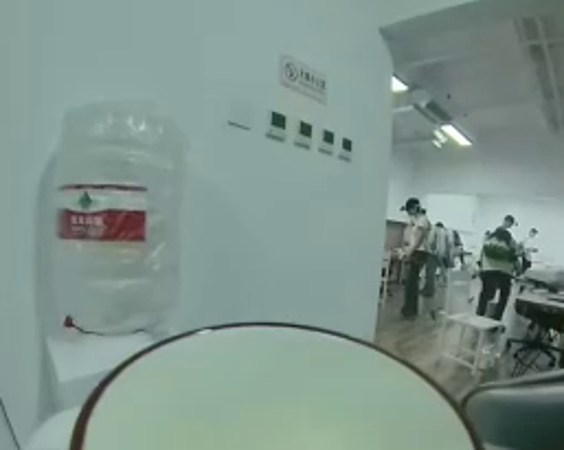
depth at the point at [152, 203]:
0.582 m
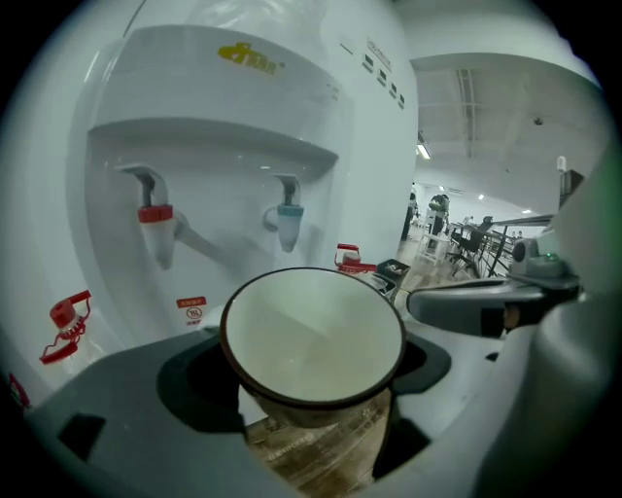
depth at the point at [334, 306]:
0.097 m
